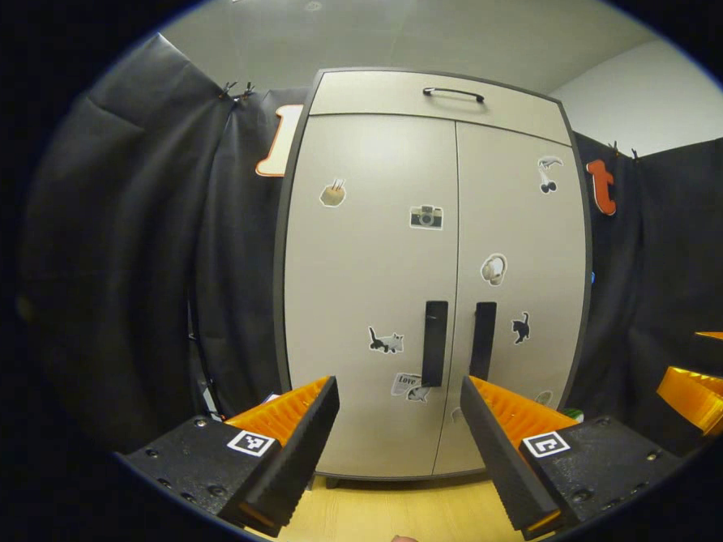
Which of the two, point (549, 232) or point (600, 323), is further from the camera?
point (600, 323)
Is the cabinet seen at (436, 279) less than 500 millimeters from the camera? Write 1 for yes and 0 for no.
1
How far away does point (559, 120) sit from the point where this was shot in mm?
around 315 millimeters
